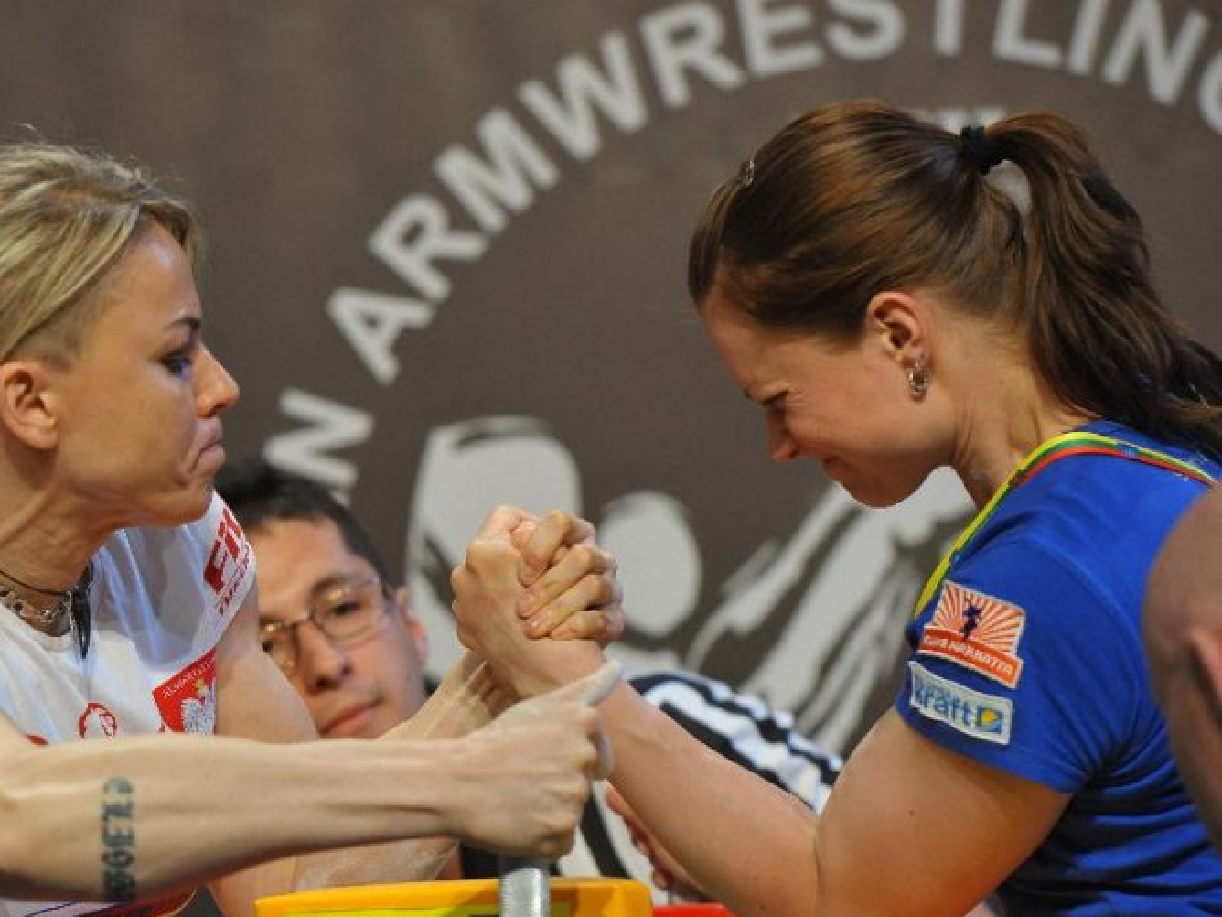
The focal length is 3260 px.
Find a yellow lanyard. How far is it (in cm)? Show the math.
Pixel: (1038, 463)
Endpoints: (913, 606), (1136, 445)
Size in pixels = √((1136 - 913)² + (606 - 445)²) = 275 px
True size ≈ 15.3 cm
Distance from the camera = focal length · true size / size in pixels = 3260 · 15.3 / 275 = 181.4 cm
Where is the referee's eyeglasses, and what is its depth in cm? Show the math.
Pixel: (330, 619)
Endpoints: (264, 648), (388, 590)
Size in pixels = √((388 - 264)² + (648 - 590)²) = 137 px
True size ≈ 11.5 cm
Distance from the camera = focal length · true size / size in pixels = 3260 · 11.5 / 137 = 273.6 cm
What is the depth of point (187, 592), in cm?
211.6
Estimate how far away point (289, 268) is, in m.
2.763
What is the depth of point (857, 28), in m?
2.741
